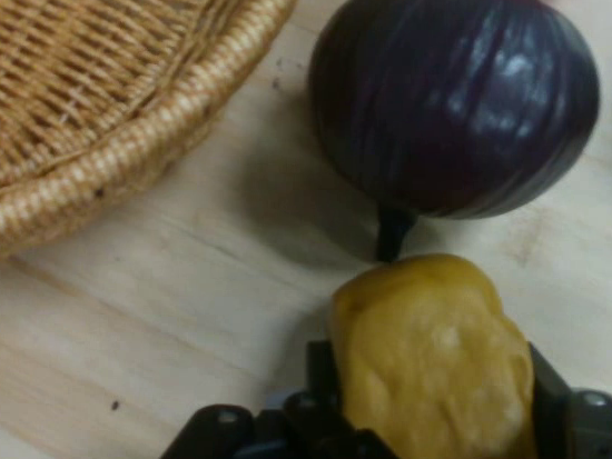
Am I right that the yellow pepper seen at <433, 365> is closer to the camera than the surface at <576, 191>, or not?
yep
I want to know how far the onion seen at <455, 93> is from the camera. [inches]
That's 6.4 in.
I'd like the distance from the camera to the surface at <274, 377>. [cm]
21.9 cm or so.
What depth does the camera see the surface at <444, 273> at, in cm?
Maybe 16.6 cm.
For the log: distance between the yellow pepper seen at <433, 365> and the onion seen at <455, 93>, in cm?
About 6.5 cm, straight-line.
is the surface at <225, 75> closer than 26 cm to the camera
yep
